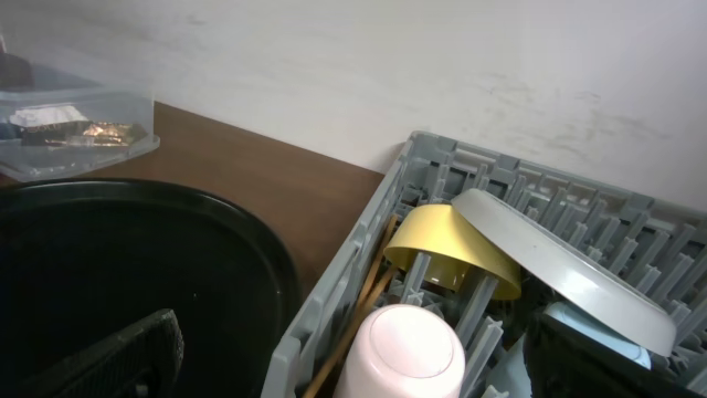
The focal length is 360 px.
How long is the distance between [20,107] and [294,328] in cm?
39.5

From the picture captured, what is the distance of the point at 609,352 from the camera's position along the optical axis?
0.070 m

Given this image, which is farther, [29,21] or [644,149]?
[29,21]

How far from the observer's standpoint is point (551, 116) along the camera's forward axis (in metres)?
0.540

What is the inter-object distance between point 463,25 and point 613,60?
0.210m

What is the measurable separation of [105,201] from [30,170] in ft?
0.305

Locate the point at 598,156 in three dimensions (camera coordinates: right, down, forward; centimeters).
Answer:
(37.8, -6.3, 54.2)

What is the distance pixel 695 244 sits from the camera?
45.3 cm

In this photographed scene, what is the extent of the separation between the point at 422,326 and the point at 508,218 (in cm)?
10.2

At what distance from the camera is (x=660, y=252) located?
1.459 feet

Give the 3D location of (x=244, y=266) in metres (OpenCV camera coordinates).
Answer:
(-0.107, 0.070, 0.364)

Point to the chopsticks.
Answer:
(352, 324)

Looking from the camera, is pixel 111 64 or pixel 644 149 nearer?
pixel 644 149

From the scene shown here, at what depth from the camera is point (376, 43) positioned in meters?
0.572

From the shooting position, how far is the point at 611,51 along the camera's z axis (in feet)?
1.596

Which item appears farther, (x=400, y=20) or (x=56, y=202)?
(x=400, y=20)

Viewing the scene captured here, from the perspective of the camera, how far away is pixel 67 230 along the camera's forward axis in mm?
357

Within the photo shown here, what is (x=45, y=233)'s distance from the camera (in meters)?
0.346
